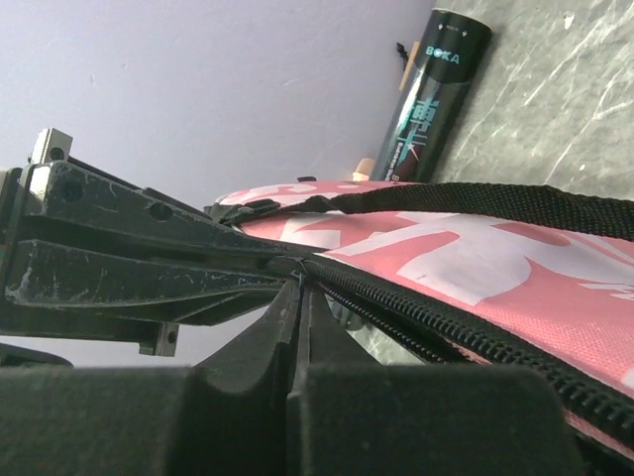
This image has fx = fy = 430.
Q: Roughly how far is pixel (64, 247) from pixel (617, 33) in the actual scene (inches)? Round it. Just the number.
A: 14
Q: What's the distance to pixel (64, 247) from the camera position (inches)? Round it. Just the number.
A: 6
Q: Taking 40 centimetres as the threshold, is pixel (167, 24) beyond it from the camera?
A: Yes.
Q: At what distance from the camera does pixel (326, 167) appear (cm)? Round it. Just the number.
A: 72
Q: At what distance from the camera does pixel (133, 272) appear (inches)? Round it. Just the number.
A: 6
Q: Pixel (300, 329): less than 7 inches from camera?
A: Yes.
